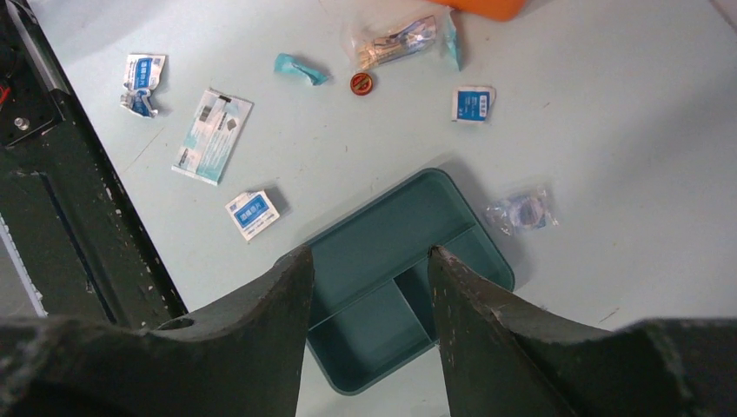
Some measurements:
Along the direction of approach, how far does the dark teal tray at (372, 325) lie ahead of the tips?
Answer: I'd say 76mm.
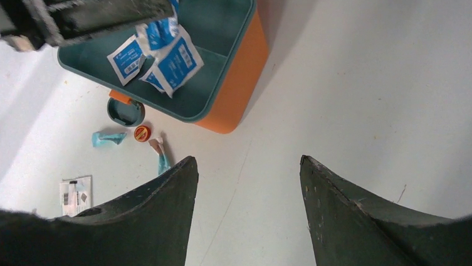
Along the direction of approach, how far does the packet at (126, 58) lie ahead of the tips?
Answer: I'd say 196mm.
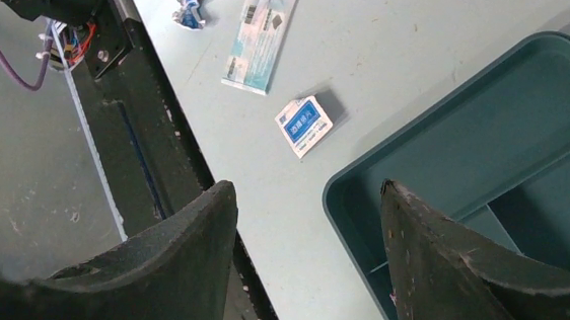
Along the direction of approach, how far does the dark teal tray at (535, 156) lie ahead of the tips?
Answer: I'd say 104mm.
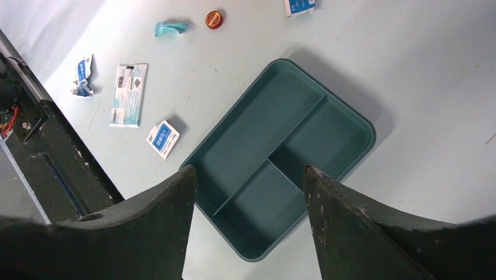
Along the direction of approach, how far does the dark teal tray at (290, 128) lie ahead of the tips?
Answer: I'd say 136mm.
